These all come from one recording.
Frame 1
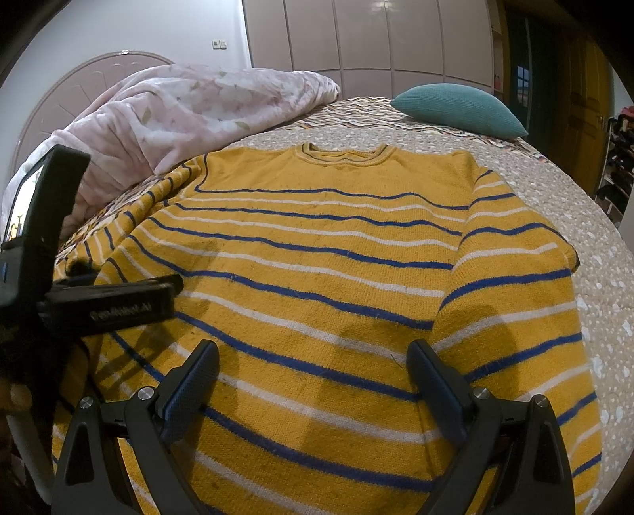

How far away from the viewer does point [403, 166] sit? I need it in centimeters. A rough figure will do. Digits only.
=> 26
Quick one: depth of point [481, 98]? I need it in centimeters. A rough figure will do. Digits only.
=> 44
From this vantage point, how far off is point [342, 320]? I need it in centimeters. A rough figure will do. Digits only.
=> 13
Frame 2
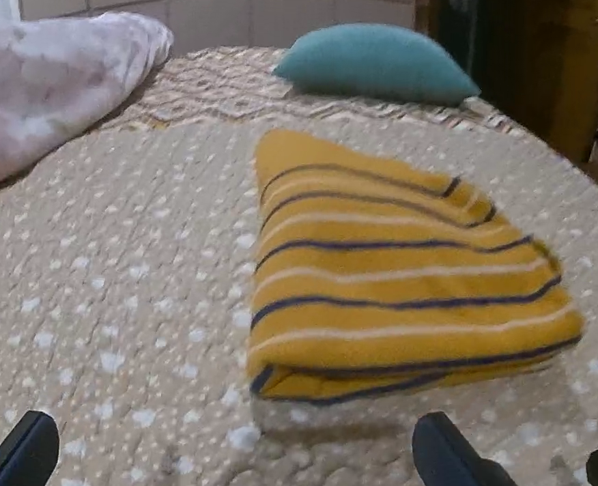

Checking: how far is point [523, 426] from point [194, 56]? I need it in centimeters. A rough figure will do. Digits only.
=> 143
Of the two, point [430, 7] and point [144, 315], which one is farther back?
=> point [430, 7]
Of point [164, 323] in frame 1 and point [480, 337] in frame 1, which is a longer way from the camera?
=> point [164, 323] in frame 1
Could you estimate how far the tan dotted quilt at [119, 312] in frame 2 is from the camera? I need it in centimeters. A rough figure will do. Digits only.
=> 28
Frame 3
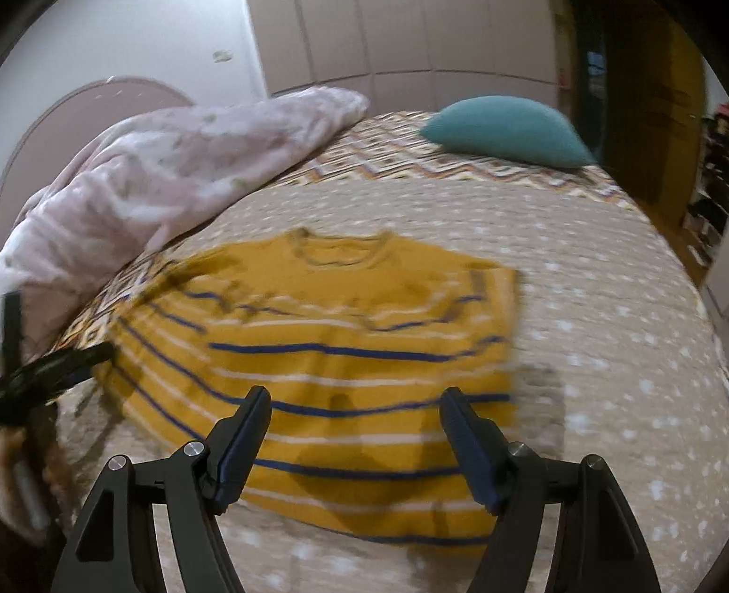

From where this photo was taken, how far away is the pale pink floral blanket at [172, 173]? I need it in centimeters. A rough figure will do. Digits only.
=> 46
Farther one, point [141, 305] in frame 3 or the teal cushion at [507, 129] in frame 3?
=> teal cushion at [507, 129] in frame 3
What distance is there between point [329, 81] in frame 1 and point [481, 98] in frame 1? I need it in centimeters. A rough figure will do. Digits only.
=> 86
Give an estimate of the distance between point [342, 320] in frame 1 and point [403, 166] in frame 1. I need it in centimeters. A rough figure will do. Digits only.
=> 23
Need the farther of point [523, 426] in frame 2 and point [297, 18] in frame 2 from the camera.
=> point [297, 18] in frame 2
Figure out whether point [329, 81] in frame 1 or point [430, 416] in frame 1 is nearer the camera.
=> point [430, 416] in frame 1
